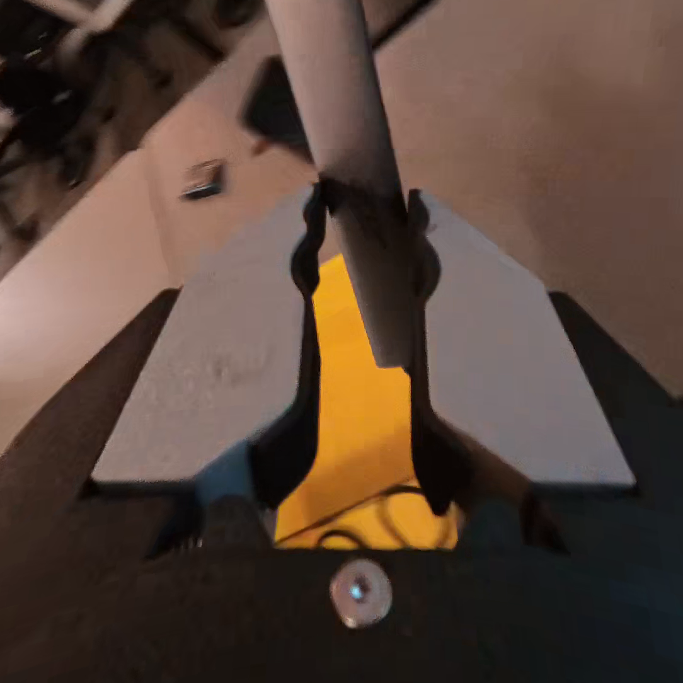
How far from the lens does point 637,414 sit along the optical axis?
0.073 m

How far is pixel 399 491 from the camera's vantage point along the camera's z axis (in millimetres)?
410

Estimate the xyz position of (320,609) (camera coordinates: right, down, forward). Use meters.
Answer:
(-0.002, 0.025, 0.055)

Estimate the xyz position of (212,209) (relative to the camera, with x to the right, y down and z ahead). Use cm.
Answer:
(-14.7, -15.9, 57.9)

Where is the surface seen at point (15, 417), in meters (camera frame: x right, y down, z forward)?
(-0.430, 0.087, 0.738)

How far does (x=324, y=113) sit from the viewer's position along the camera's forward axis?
0.121 meters

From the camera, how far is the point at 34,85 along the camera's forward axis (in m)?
2.328

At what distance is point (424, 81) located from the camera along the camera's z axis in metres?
0.439

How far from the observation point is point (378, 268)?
142 mm

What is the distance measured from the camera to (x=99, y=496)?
69mm

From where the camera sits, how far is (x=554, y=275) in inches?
14.32

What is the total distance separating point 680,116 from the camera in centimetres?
32.1

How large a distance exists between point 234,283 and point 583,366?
6.2 centimetres

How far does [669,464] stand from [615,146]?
14.09 inches
